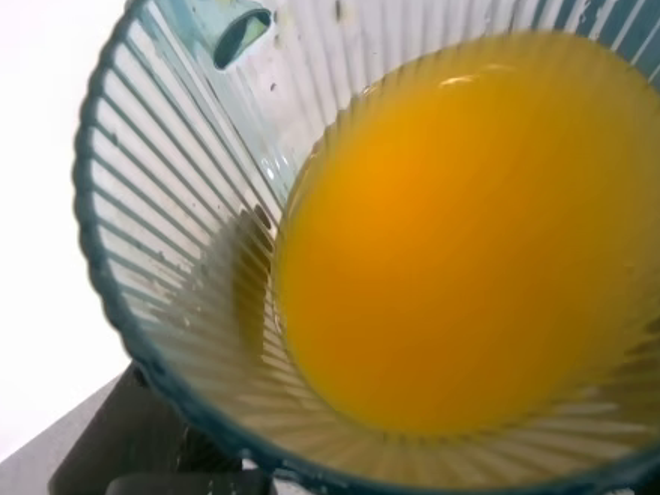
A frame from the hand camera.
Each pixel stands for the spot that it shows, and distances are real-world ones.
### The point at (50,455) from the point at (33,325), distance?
Roughly 26.6 cm

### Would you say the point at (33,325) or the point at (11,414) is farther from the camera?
The point at (11,414)

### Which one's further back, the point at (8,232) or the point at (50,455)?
The point at (50,455)

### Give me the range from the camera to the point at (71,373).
Roughly 52.0 cm

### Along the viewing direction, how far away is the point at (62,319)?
Roughly 43.0 cm

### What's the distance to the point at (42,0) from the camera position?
Roughly 23.5 cm

